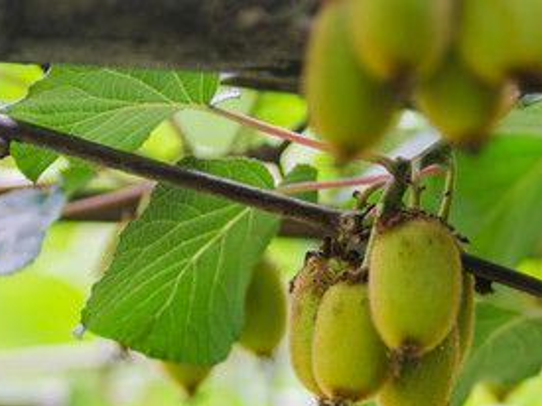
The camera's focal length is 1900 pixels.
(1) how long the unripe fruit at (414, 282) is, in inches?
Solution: 2 in.
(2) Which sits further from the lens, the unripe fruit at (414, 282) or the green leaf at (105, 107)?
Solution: The green leaf.
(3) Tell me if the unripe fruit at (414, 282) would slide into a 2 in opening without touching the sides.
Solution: Yes.
